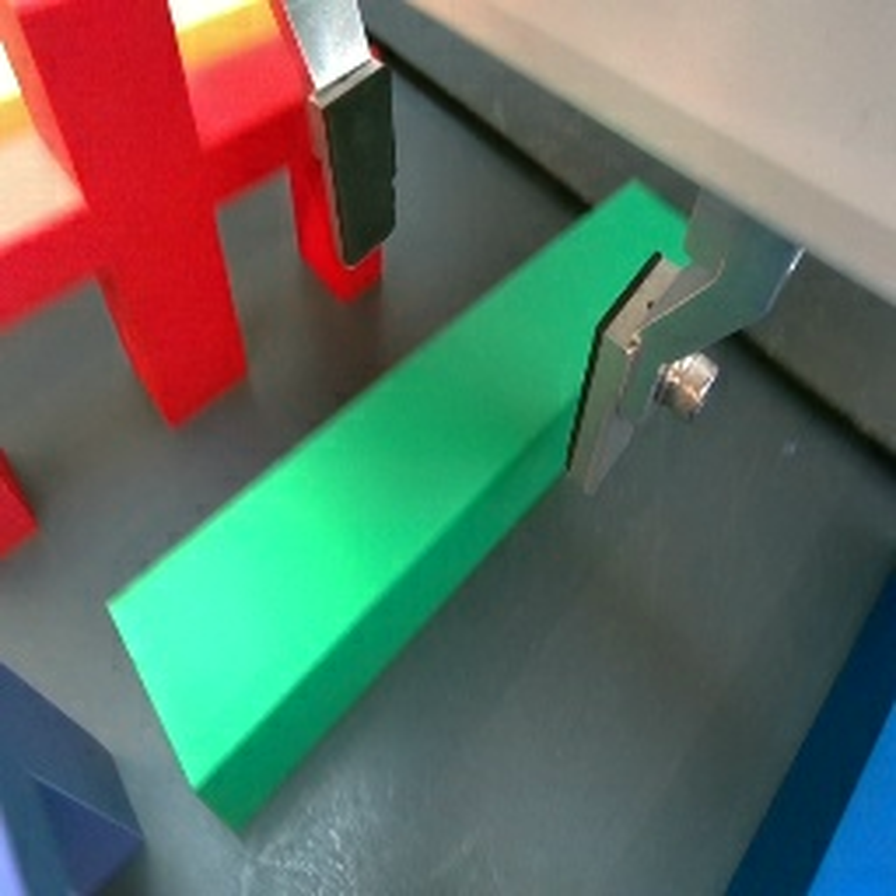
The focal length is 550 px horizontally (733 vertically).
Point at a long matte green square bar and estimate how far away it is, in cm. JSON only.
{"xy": [260, 631], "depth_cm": 11.6}
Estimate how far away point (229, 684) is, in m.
0.111
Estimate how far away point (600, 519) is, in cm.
18.0
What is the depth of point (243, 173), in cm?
15.6
